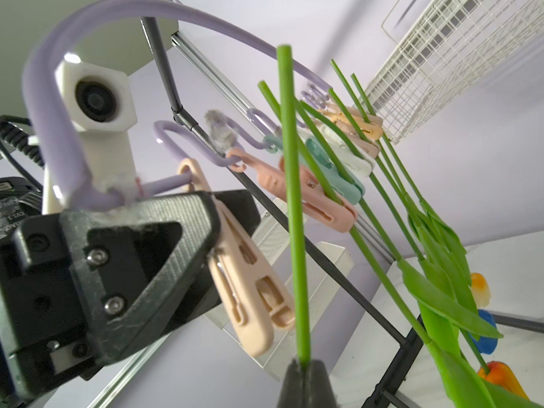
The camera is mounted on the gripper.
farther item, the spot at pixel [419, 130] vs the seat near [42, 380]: Not in view
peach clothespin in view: Yes
